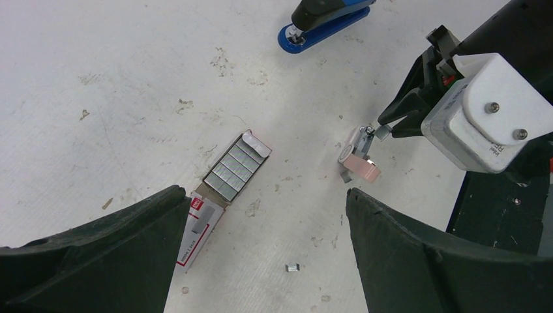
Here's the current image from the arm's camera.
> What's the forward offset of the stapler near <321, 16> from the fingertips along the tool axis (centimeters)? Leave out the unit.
23.8
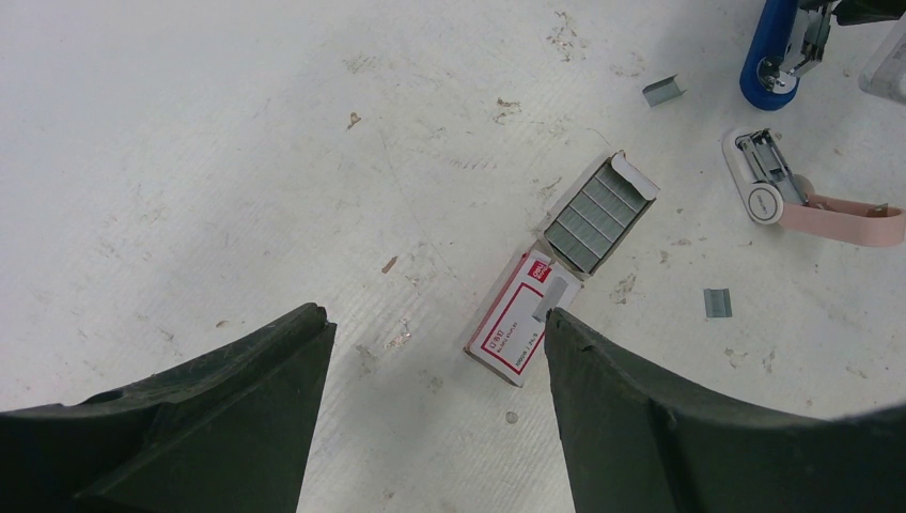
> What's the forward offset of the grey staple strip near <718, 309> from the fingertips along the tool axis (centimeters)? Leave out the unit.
7.6
